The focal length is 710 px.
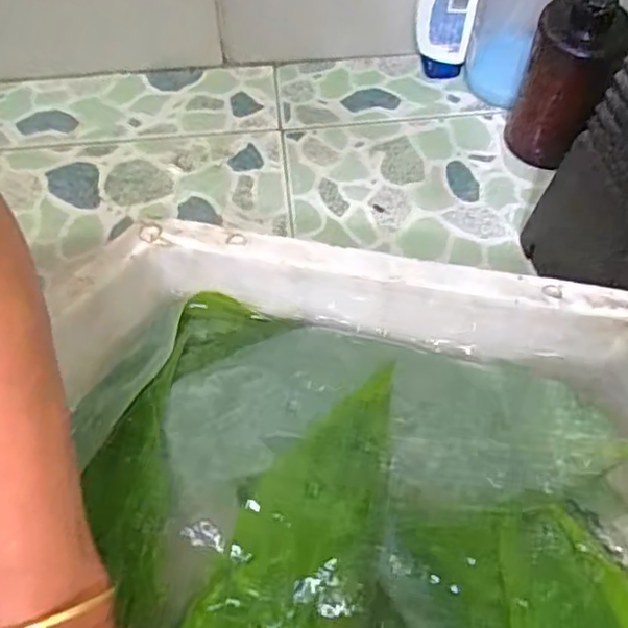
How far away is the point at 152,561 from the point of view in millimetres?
405

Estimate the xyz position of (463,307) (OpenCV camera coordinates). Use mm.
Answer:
(92, -5, 439)

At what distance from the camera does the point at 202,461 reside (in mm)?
437

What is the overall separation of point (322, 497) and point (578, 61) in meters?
0.378

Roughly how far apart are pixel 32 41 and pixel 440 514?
53.3 centimetres

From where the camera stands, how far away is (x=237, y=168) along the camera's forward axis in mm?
633

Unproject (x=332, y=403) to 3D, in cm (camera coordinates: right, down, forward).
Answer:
(1.2, 5.6, 45.7)

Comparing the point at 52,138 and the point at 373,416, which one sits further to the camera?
the point at 52,138

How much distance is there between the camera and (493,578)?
16.09 inches

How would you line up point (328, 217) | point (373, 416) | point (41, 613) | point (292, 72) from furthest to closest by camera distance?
point (292, 72) → point (328, 217) → point (373, 416) → point (41, 613)

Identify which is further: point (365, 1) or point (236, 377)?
point (365, 1)

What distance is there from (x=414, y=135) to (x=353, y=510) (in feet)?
1.202

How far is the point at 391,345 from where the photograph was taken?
1.555 feet

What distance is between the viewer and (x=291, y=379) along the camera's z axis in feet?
1.522

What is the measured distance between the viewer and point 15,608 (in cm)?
31.1

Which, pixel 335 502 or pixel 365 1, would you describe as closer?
pixel 335 502

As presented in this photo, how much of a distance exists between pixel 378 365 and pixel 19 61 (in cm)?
44.8

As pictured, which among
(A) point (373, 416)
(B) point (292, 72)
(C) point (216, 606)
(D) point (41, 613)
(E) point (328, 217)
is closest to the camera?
(D) point (41, 613)

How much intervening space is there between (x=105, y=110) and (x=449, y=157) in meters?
0.324

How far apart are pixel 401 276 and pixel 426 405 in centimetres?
8.4

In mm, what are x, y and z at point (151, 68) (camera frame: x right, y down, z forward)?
(-158, -239, 680)

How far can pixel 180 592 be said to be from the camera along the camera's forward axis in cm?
40.0

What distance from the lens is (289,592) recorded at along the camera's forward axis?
0.401 metres
